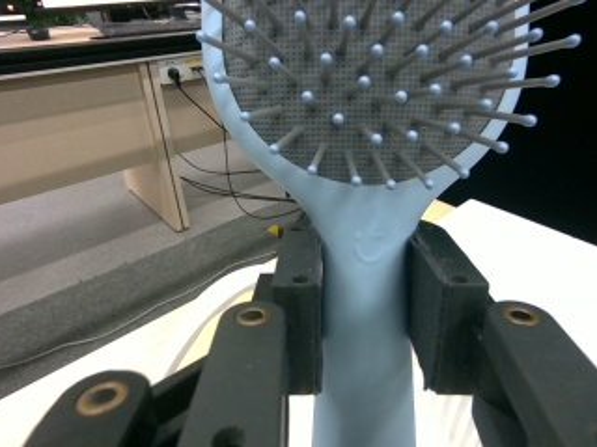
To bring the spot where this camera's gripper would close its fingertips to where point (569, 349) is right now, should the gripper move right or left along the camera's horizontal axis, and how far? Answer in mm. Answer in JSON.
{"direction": "right", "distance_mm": 24}

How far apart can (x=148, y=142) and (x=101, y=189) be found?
765mm

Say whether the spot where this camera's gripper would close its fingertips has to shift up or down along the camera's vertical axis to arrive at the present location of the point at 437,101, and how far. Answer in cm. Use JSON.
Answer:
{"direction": "up", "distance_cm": 3.3}

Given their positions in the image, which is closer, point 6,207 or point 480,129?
point 480,129

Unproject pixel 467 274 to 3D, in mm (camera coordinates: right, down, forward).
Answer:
(33, 10, 77)

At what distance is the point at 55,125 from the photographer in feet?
4.33

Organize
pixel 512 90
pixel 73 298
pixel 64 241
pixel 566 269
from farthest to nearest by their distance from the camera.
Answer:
pixel 64 241 → pixel 73 298 → pixel 566 269 → pixel 512 90

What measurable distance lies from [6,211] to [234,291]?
2245mm

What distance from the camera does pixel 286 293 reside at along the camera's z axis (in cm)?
7.7

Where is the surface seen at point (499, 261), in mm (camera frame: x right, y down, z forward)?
(210, 40, 408)

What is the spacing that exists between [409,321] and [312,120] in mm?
53

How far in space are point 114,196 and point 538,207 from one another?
189.4cm

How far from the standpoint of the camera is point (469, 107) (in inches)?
3.09

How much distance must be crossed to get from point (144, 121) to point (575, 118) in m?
1.33

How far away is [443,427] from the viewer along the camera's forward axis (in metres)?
0.26

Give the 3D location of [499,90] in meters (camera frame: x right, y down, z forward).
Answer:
(0.041, -0.028, 0.080)

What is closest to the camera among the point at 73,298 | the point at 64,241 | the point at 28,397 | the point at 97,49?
the point at 28,397

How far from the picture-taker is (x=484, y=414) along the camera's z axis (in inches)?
2.82

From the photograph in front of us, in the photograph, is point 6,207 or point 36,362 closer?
point 36,362

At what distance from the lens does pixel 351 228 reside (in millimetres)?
89

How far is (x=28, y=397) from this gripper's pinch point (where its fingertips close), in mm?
337

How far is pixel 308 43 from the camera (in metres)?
0.08

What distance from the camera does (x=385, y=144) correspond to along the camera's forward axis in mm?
83

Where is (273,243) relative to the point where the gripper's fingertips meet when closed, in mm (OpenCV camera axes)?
(-119, 73, 1578)

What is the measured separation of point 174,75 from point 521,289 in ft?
4.59

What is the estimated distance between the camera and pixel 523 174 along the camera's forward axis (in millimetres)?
729

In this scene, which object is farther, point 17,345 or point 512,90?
point 17,345
